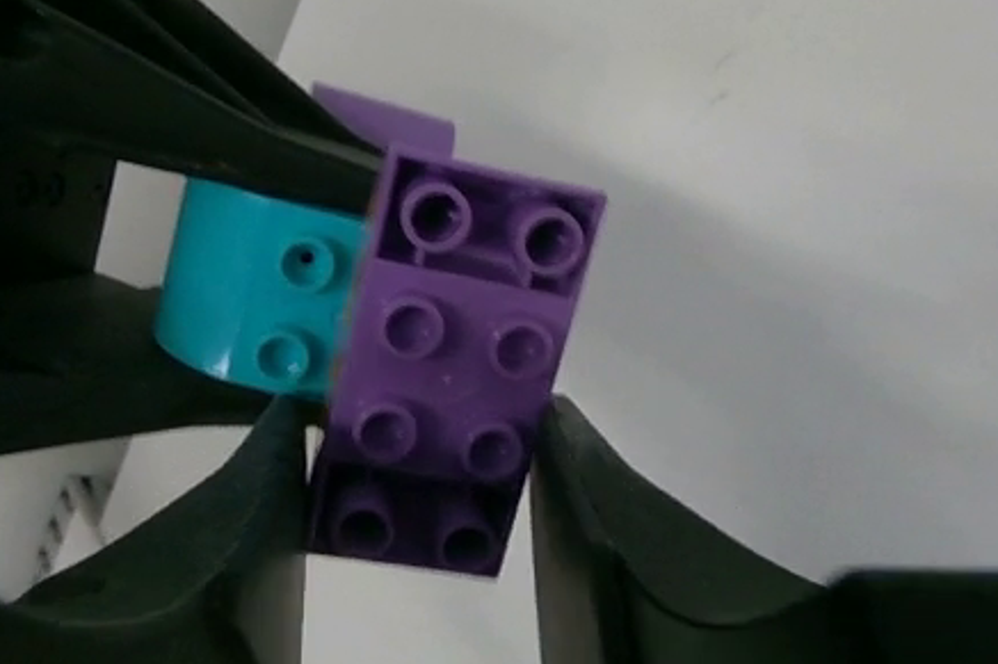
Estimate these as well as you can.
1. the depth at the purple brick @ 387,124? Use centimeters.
Looks like 18.1 centimeters.
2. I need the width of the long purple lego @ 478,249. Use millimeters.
My estimate is 31 millimeters.
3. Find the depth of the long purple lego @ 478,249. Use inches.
Estimated at 5.2 inches.
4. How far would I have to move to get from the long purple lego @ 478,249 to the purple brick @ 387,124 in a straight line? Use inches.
Roughly 2.3 inches.
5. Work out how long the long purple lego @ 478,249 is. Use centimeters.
I'd say 6.2 centimeters.
